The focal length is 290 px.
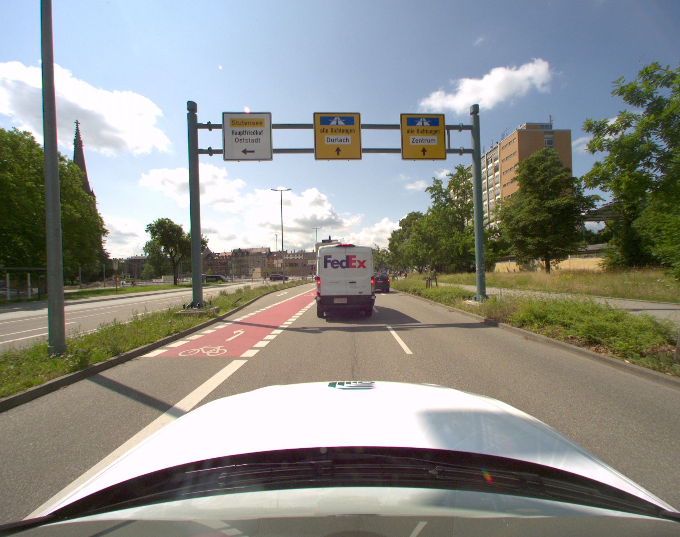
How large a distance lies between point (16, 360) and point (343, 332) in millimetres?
6089

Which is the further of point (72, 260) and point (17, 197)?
point (72, 260)

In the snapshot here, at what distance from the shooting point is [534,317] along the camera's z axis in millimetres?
7246

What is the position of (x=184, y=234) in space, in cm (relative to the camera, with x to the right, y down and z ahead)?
(-2591, -559, 4834)

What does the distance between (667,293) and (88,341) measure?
55.8 ft

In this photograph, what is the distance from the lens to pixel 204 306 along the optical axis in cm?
1038

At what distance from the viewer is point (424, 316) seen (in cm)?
1008

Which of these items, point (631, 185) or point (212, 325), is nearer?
point (631, 185)

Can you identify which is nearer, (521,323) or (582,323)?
(582,323)

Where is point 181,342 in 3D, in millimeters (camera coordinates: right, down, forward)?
(-3624, 1671, 6589)

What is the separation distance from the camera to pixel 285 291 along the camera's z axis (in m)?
26.7

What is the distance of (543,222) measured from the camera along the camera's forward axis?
75.5ft

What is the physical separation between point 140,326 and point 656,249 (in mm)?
18933

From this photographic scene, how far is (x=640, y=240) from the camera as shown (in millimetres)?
21405

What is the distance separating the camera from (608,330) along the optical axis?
16.4 feet

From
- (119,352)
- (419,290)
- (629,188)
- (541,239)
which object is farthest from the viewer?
(541,239)

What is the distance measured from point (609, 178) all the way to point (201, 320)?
1030 cm

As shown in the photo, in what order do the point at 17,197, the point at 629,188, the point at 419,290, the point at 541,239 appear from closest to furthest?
1. the point at 629,188
2. the point at 419,290
3. the point at 541,239
4. the point at 17,197

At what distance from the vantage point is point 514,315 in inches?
300

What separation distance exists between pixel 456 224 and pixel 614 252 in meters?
17.2

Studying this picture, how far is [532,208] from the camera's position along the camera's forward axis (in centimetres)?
2263

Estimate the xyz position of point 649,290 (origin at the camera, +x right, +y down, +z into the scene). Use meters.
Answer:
(11.75, 0.83, 10.52)

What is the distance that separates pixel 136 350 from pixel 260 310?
6959 mm
